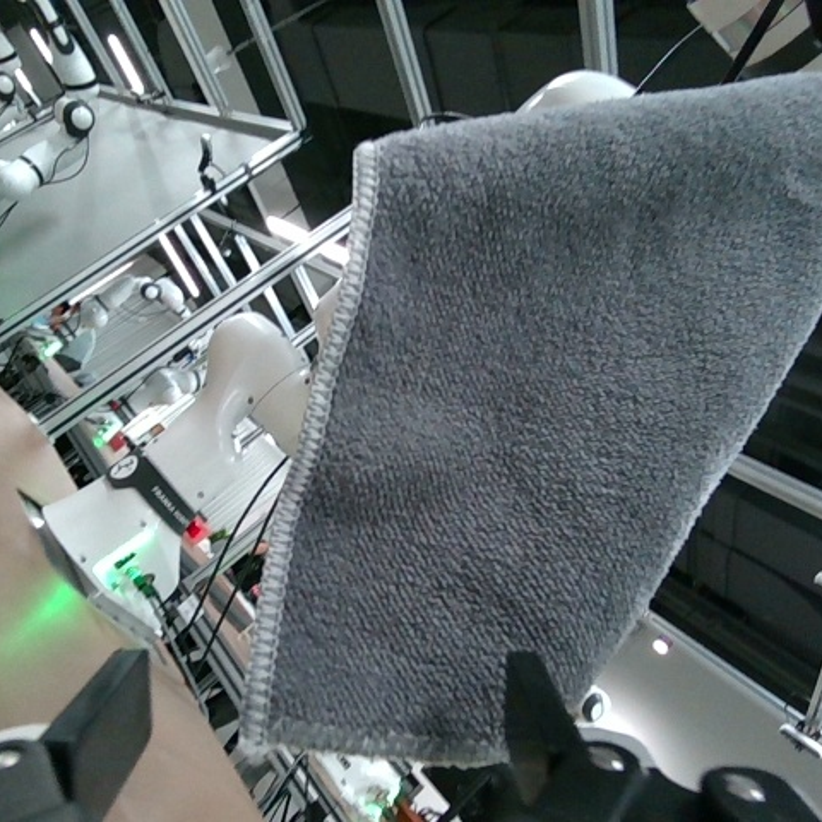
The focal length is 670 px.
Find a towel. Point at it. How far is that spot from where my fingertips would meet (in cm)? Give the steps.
Where the fingertips would meet: pixel (330, 669), depth ≈ 16.4 cm
Towel: pixel (572, 394), depth ≈ 16.0 cm
Forward = object depth - fingertip depth = 16.0 - 16.4 = -0.4 cm
Right of the fingertips ≈ 5.9 cm
Down from the fingertips ≈ -6.8 cm
Total distance = √(forward² + right² + down²) = √((-0.4)² + 5.9² + (-6.8)²) = 9.0 cm
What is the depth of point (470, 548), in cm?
15.6
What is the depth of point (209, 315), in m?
1.71
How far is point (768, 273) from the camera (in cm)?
16.6
